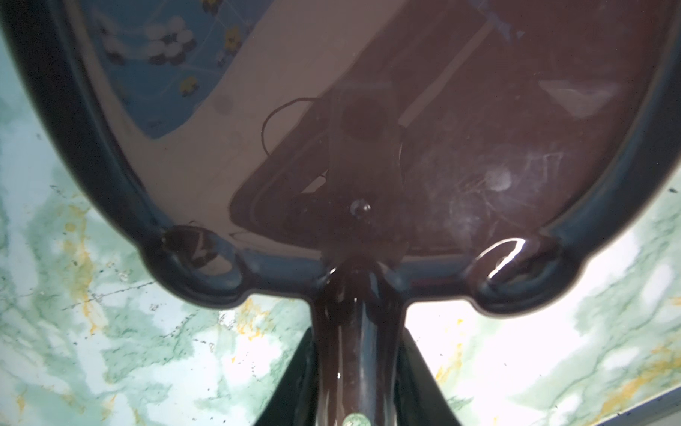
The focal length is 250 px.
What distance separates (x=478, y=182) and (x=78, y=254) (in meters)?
0.172

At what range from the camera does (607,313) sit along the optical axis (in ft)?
0.378

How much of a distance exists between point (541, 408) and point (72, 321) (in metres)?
0.260

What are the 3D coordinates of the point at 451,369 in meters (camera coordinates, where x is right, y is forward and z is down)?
(0.061, 0.138, 0.079)

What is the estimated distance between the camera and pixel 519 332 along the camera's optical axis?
124 mm

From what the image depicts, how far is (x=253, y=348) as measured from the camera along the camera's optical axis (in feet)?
0.468

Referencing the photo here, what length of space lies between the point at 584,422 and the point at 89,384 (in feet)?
0.962

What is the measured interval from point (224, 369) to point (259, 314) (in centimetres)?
4.6

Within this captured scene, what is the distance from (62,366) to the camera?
159 mm

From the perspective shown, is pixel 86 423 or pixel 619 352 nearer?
pixel 619 352

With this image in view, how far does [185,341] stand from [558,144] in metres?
0.184

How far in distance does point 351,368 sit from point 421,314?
2.45 inches

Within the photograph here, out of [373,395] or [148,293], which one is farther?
[148,293]

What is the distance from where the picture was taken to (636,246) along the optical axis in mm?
100

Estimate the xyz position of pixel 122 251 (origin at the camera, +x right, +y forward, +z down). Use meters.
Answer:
(-0.099, 0.122, 0.016)

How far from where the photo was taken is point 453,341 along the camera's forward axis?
129mm

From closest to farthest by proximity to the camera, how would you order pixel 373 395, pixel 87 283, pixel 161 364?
pixel 373 395
pixel 87 283
pixel 161 364

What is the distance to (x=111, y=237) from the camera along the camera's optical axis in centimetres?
11.9

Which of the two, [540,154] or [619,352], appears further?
[619,352]

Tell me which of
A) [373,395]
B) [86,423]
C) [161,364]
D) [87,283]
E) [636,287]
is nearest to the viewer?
[373,395]

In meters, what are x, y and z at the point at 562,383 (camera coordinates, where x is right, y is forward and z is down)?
(0.122, 0.136, 0.087)

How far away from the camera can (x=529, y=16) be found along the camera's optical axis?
59 mm

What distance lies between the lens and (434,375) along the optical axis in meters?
0.141
